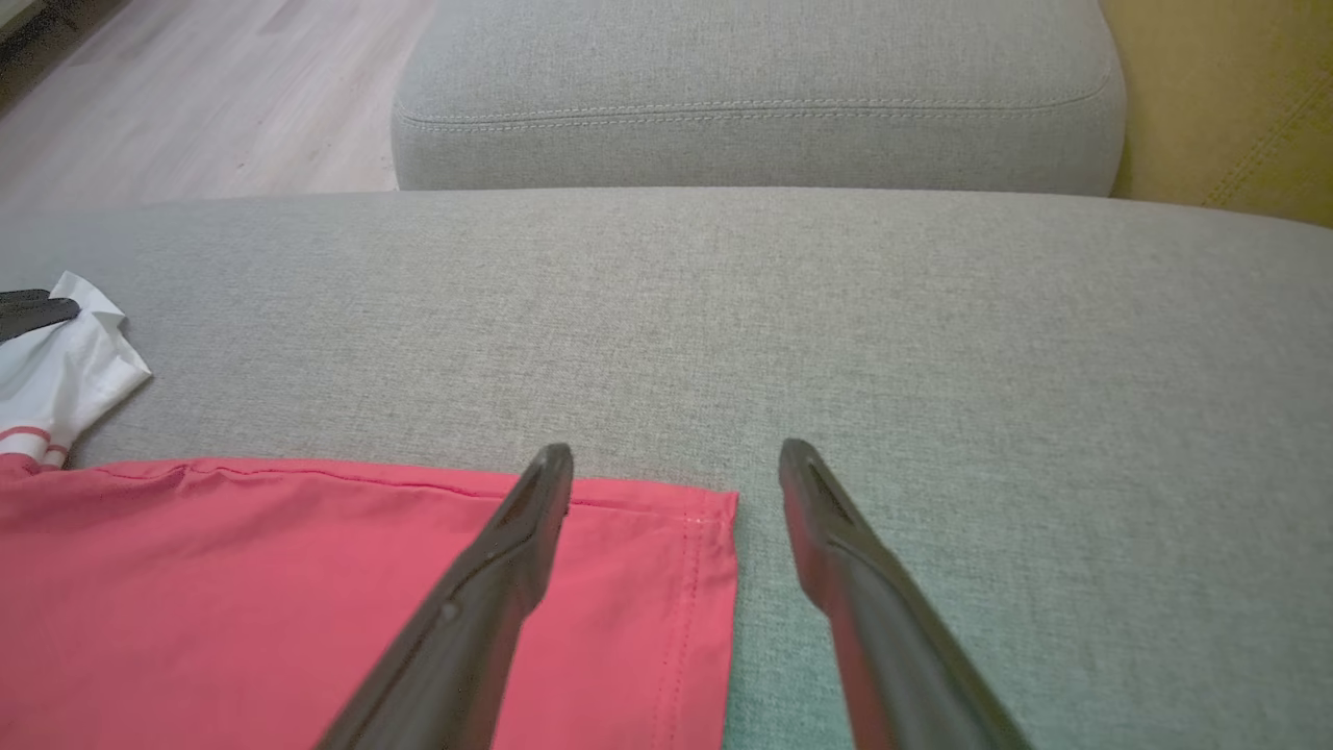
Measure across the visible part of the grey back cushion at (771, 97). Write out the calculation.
Physical span ≈ 51.9 cm
Endpoints: (395, 97), (1126, 97)
Span in pixels = 1126 − 395 = 731 px
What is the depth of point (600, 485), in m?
0.168
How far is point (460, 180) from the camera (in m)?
0.385
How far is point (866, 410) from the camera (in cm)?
17.6
